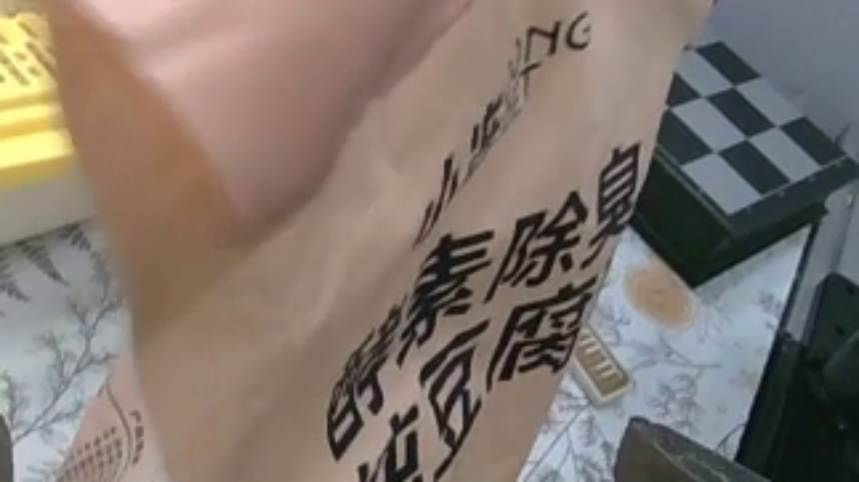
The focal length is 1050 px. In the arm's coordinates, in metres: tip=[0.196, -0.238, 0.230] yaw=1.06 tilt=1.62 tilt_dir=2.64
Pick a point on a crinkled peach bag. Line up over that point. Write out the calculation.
Crinkled peach bag: at (373, 67)
Where the gripper would land: (315, 444)
Error right in the picture ≈ -0.015 m, ignoring height (the point only appears right of the landing spot because of the viewpoint)
Error up in the picture ≈ -0.002 m
Picture right, in the arm's axes = (cos(yaw), sin(yaw)) = (cos(1.06), sin(1.06)) = (0.489, 0.872)
Picture up, in the arm's axes = (-sin(yaw), cos(yaw)) = (-0.872, 0.489)
Move = error right · picture right + error up · picture up = -0.015 · (0.489, 0.872) + (-0.002) · (-0.872, 0.489) = (-0.006, -0.014) m
Target = tip + move = (0.196, -0.238) + (-0.006, -0.014) = (0.190, -0.252) m
Distance to move = √((-0.006)² + (-0.014)²) = 0.015 m
Already lined up (within 0.02 m)? 0.015 < 0.02, so yes
